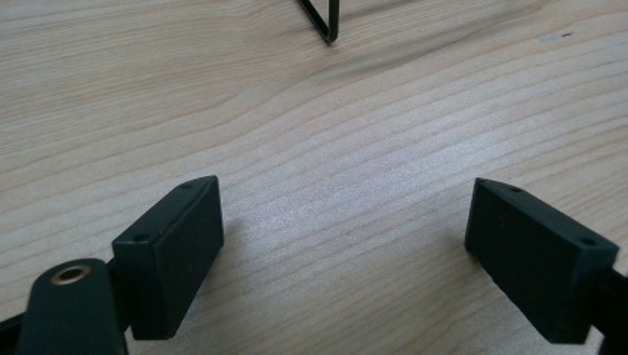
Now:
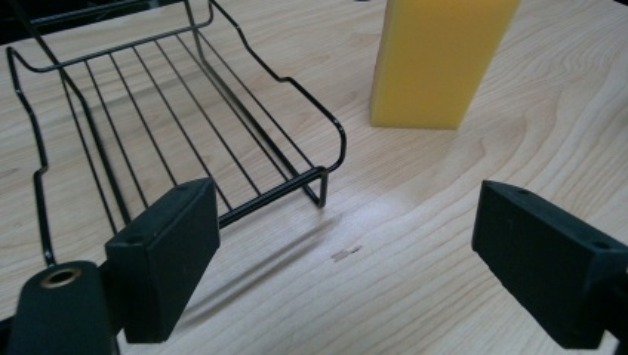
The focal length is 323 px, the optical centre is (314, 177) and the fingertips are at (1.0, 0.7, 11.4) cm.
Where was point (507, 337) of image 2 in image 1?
out of view
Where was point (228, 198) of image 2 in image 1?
out of view
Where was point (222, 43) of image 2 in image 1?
out of view
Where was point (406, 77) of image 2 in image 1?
out of view
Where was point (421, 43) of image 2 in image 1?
out of view
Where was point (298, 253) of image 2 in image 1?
[490, 29]
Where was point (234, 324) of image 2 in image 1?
[424, 77]
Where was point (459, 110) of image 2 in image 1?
out of view
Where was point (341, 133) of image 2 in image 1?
out of view
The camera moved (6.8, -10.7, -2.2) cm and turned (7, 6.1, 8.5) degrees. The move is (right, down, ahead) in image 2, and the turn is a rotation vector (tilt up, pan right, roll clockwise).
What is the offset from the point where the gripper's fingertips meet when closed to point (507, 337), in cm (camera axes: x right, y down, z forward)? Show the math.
Match in image 1: out of view, so can't triangulate
Depth by eye ≈ 16.6 cm
Right of the camera ≈ 10.1 cm
Down from the camera ≈ 8.4 cm
Offset = (right, down, depth) − fingertips = (10.1, 8.4, 16.6) − (1.0, 0.7, 11.4) = (9.1, 7.7, 5.2) cm
Between the fingers? no
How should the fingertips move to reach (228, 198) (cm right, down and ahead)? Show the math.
Match in image 1: out of view, so can't triangulate
Depth by eye ≈ 21.2 cm
Right of the camera = (x − centre x) × depth / focal length = (228 − 314) × 21.2 / 323 = -5.6 cm
Down from the camera = (y − centre y) × depth / focal length = (198 − 177) × 21.2 / 323 = 1.4 cm
Offset = (right, down, depth) − fingertips = (-5.6, 1.4, 21.2) − (1.0, 0.7, 11.4) = (-6.6, 0.7, 9.8) cm
Between the fingers? no
